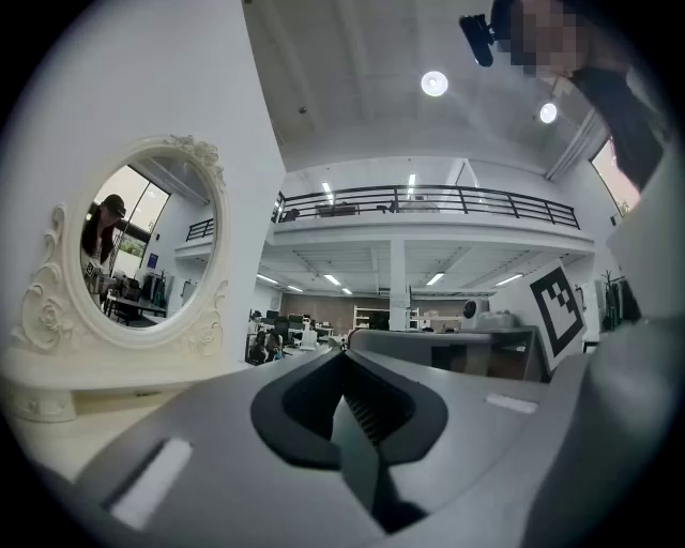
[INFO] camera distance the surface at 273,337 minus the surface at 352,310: -2.43 m
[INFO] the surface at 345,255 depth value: 3.71 m
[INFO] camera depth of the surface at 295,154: 3.79 m
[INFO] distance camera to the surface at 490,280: 4.08 m
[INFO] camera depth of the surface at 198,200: 4.05 m
